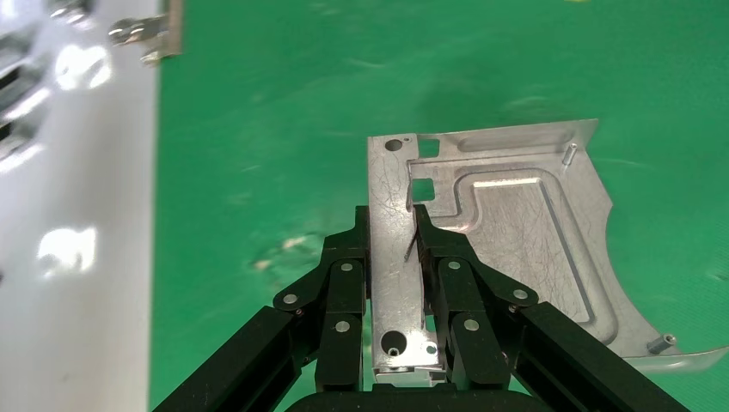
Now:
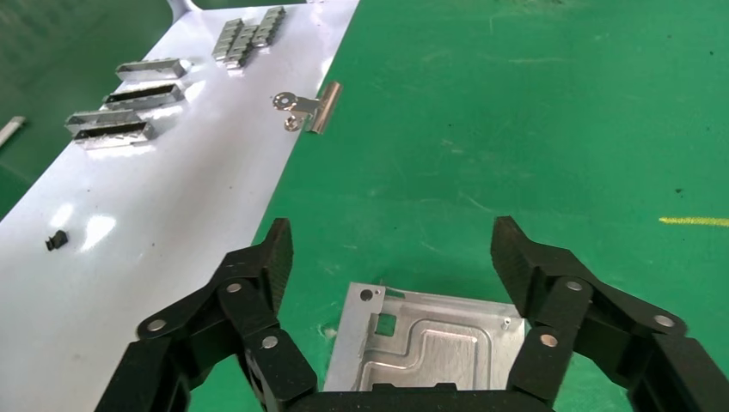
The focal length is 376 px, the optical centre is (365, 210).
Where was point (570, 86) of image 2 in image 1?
out of view
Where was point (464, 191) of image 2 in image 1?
[353, 56]
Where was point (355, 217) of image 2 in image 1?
[248, 133]
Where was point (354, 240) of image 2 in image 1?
[255, 159]
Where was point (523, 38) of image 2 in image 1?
out of view
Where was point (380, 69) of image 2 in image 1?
out of view
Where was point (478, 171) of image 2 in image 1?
[361, 26]
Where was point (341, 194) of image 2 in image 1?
[225, 114]
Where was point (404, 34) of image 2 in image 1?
out of view
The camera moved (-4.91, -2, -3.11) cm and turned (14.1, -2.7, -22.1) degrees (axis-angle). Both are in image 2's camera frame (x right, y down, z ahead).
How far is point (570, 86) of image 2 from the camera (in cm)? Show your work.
Match in image 1: out of view, so can't triangulate
Depth by eye ≈ 35.7 cm
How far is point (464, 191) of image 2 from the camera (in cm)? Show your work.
Match in image 1: (353, 56)
Lens distortion: small
Without the rotation = (353, 56) rotated by (-14.1, 2.7, 22.1) degrees = (409, 163)
Disparity in x = 409 - 464 = -55 px
Pixels from centre = 409 - 365 = 44 px
Depth = (focal length * move right - pixels from centre * move ahead) / disparity = (376 * (-4.91) - 44 * (-3.11)) / (-55) = (-1846.16 - (-136.84)) / (-55) = -1709.32 / (-55) = 31.1 cm
